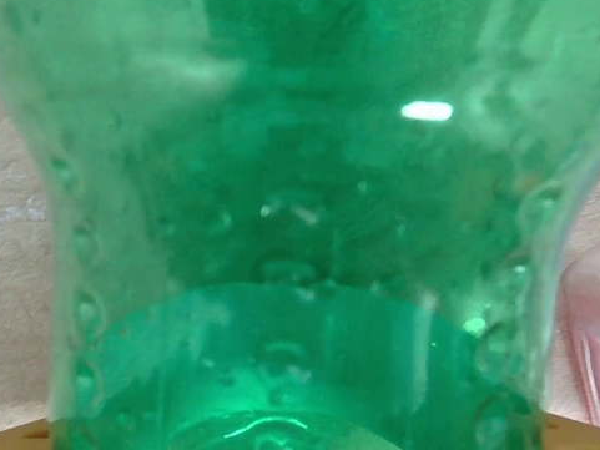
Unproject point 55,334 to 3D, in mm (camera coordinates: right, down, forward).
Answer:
(-48, 22, 93)

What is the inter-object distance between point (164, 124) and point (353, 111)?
30 mm

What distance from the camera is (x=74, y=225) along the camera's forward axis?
8.5 centimetres

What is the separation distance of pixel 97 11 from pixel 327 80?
0.04 metres

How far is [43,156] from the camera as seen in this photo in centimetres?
8.4

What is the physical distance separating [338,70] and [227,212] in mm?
28

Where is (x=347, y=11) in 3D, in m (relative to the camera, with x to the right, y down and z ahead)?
(0.007, -0.031, 0.073)

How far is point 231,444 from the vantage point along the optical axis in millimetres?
55

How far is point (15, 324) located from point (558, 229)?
0.11 metres

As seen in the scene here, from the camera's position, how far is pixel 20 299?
0.304 feet

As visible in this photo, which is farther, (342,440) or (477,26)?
(477,26)

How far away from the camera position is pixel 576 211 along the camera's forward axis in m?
0.10

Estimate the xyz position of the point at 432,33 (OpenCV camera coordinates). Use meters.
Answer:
(0.020, -0.030, 0.078)

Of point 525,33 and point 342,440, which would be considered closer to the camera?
point 342,440

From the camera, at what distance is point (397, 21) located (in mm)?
76

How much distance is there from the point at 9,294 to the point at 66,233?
0.02m

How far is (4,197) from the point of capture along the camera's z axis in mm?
86

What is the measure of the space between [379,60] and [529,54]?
28 millimetres

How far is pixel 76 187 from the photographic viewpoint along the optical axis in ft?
0.27

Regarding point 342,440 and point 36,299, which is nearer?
point 342,440

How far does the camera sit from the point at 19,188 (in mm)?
86
